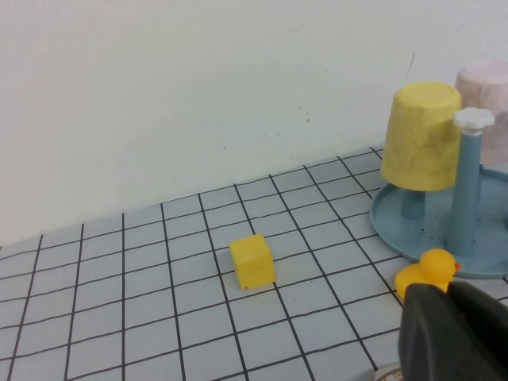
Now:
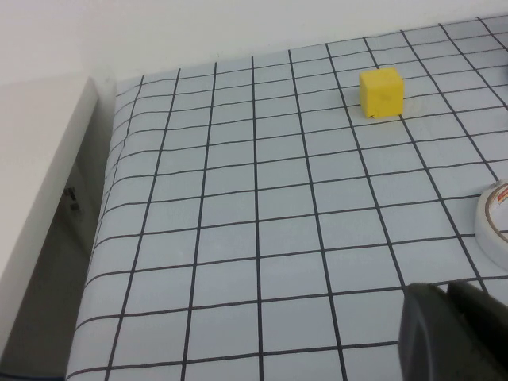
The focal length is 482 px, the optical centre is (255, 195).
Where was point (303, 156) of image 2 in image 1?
[177, 349]
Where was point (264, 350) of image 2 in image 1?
out of view
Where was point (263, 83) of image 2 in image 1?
[134, 249]
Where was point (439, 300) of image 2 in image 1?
on the gripper
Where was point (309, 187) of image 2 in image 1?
out of view
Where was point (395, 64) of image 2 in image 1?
[266, 217]
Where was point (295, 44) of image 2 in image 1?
[167, 196]
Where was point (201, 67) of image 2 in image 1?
[66, 231]
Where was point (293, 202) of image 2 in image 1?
out of view
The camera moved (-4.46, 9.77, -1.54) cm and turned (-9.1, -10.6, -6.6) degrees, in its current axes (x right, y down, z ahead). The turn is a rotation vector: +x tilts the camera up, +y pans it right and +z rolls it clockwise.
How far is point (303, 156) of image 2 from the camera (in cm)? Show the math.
In image 1: (177, 349)
Lens distortion: small
With the camera's turn undone = (177, 349) rotated by (9.1, 10.6, 6.6) degrees = (256, 262)
Disparity in y = 262 - 156 = 106 px
Pixels from centre = 262 - 195 = 67 px
Depth = (focal length × move down - pixels from centre × move ahead) / disparity = (482 × 9.77 - 67 × (-1.54)) / 106 = (4709.14 - (-103.18)) / 106 = 4812.32 / 106 = 45.4 cm
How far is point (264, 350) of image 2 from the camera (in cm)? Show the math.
In image 1: out of view, so can't triangulate
Depth ≈ 30.5 cm
